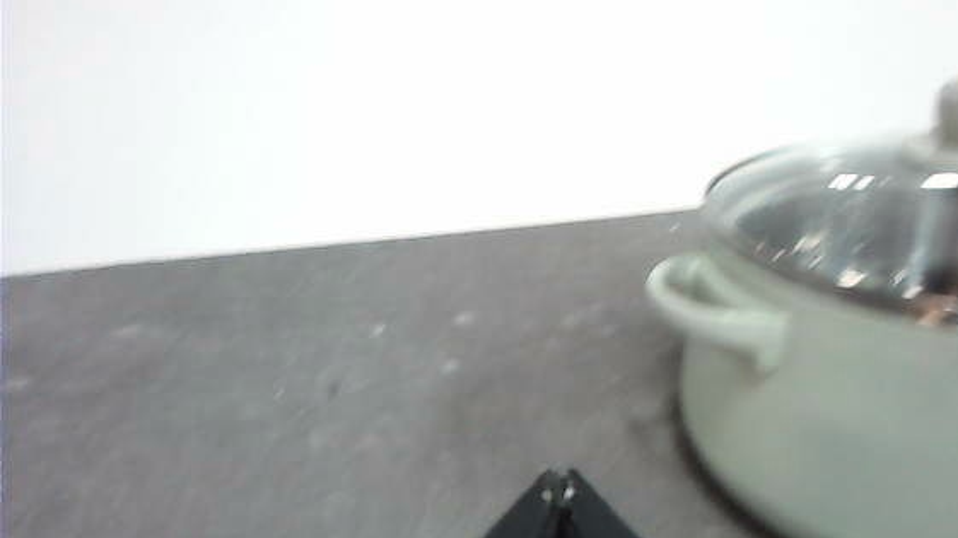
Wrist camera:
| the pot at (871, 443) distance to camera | 30.0 cm |
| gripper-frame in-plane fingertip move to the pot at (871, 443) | right by 12.0 cm / down by 7.1 cm |
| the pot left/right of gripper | right |
